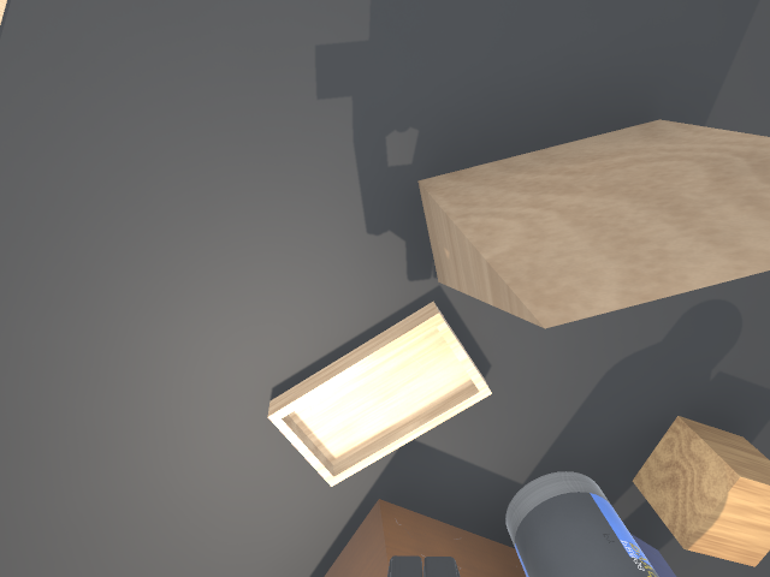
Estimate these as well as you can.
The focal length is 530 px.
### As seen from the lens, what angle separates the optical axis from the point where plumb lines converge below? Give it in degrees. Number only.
24

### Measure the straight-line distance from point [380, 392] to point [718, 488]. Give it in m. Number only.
0.161

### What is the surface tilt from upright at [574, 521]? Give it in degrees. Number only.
0

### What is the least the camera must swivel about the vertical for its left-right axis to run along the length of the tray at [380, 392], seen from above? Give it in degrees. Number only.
32

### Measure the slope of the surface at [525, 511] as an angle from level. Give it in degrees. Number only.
89

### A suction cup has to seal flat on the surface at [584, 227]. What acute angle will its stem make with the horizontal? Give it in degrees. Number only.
0

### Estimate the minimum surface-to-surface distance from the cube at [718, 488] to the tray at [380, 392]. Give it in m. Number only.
0.109

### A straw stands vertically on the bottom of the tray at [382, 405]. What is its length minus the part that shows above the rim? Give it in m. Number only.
0.008

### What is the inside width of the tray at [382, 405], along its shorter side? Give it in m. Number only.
0.041

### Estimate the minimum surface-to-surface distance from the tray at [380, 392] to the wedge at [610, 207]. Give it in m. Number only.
0.009

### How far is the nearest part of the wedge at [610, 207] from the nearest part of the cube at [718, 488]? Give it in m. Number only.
0.109

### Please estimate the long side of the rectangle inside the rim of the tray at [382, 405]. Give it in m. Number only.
0.080

